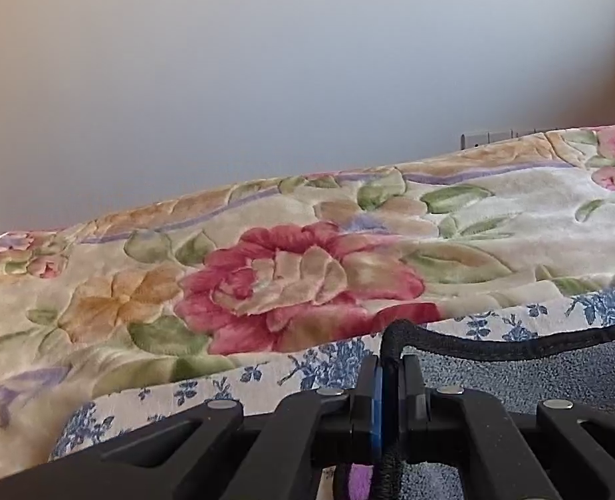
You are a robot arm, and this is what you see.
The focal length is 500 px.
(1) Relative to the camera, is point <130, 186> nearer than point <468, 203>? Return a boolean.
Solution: False
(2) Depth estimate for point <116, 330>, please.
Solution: 49.2 cm
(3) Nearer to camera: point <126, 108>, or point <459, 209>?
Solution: Point <459, 209>
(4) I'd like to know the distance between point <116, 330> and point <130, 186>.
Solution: 112.2 cm
